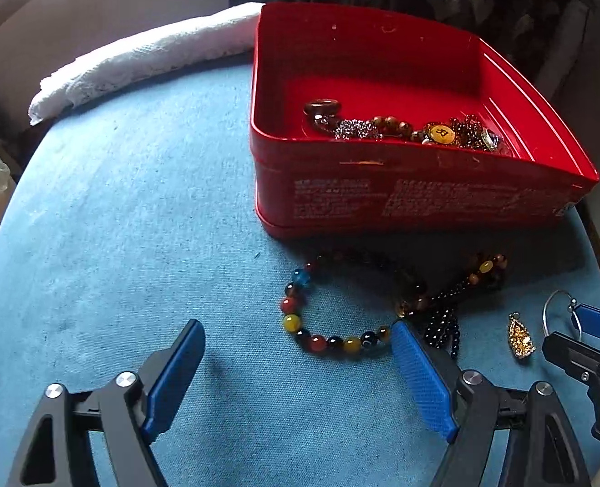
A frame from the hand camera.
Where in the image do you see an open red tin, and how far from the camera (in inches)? 389,190, 4.6 inches
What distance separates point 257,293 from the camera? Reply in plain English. Maybe 5.3 inches.
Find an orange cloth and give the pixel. I can't see the orange cloth here.
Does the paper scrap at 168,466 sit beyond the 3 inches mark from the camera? This image doesn't seem to have a paper scrap in it.
